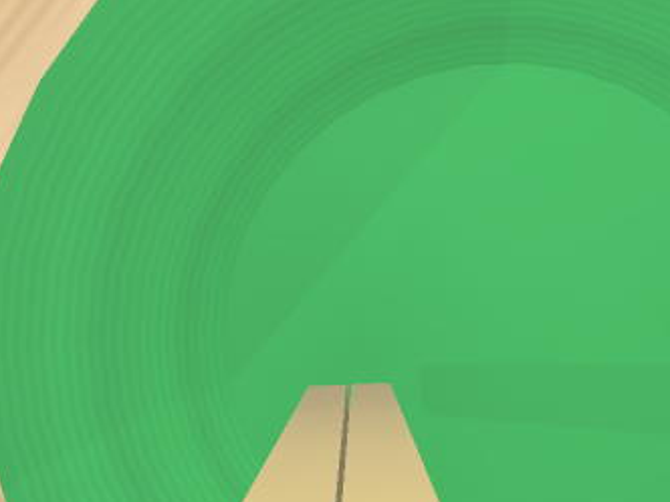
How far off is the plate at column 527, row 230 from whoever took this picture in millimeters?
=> 169 mm.
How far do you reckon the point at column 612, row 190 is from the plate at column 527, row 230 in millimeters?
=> 16 mm.
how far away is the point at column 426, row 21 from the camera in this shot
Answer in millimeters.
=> 156 mm.
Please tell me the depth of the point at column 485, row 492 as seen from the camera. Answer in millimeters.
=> 183 mm.
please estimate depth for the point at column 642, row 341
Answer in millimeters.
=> 174 mm.
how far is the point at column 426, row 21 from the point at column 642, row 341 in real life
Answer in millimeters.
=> 68 mm.
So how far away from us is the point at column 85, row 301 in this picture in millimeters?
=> 166 mm.
